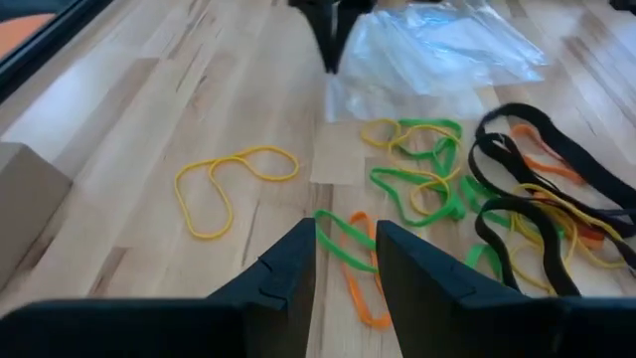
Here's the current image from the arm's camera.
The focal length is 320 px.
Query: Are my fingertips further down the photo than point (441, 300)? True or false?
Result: false
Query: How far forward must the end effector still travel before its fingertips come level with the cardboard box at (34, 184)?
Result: 0.109 meters
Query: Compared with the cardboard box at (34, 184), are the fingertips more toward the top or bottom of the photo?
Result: bottom
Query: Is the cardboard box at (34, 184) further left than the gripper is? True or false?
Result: true
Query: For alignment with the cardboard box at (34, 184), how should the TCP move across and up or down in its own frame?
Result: left 0.208 meters, down 0.022 meters
